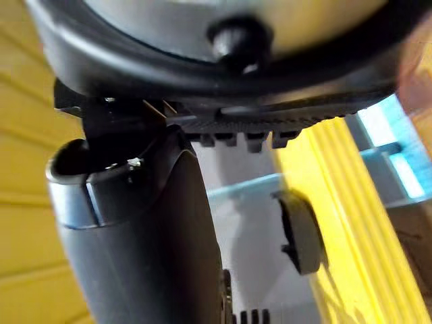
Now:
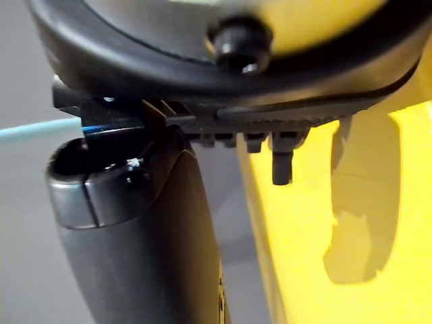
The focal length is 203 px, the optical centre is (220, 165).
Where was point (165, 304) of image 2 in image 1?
on the gripper
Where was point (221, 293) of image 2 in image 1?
on the gripper
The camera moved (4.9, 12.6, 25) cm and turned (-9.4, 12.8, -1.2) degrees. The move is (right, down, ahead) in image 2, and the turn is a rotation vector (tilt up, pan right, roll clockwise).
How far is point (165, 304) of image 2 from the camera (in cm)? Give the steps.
Same point in image 1: it moves with the camera, so can't triangulate
Estimated depth ≈ 5.7 cm
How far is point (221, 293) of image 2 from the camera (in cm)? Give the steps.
Same point in image 1: it moves with the camera, so can't triangulate
Estimated depth ≈ 9.1 cm
